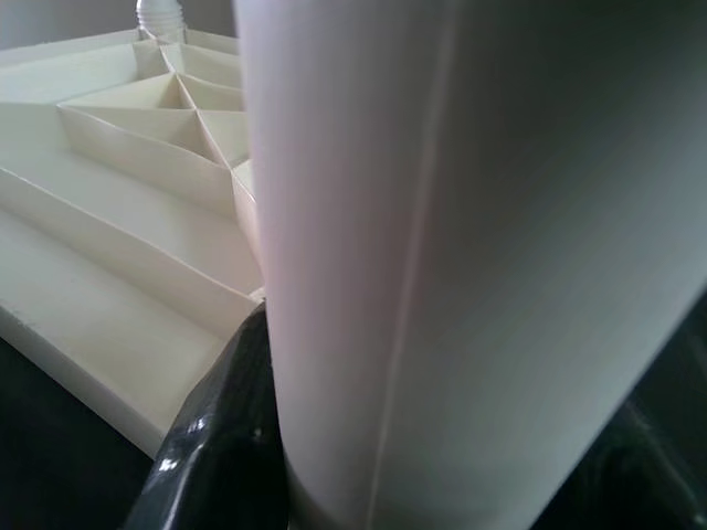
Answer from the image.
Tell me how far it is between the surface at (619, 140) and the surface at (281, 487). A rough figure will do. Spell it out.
six centimetres
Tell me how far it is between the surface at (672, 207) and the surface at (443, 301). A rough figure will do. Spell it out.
two centimetres
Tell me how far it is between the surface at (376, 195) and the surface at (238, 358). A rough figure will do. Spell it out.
four centimetres
